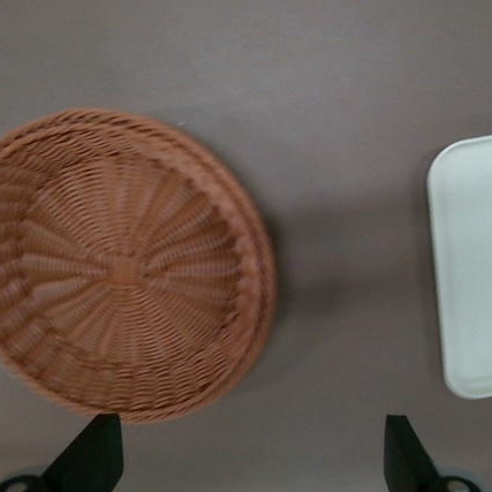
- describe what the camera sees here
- A top-down view of a grey surface with a round woven basket, part of a white rectangular tray, and two dark gripper fingers at the bottom edge.
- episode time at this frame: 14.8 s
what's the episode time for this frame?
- 14.8 s
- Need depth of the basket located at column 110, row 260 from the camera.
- ~43.3 centimetres
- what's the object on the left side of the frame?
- round brown wicker basket
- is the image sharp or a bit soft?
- a bit soft
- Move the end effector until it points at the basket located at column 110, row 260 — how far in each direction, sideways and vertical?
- left by 16.1 centimetres; up by 2.3 centimetres
